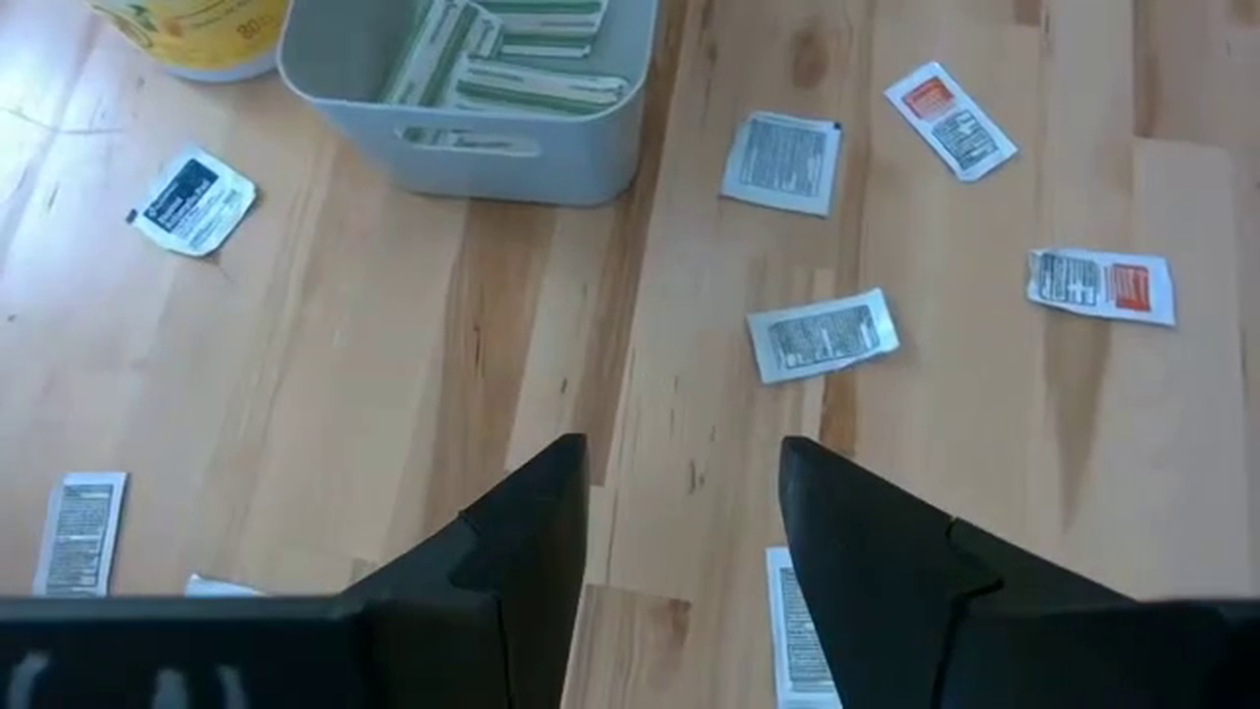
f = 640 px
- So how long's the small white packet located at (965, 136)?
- approximately 6cm
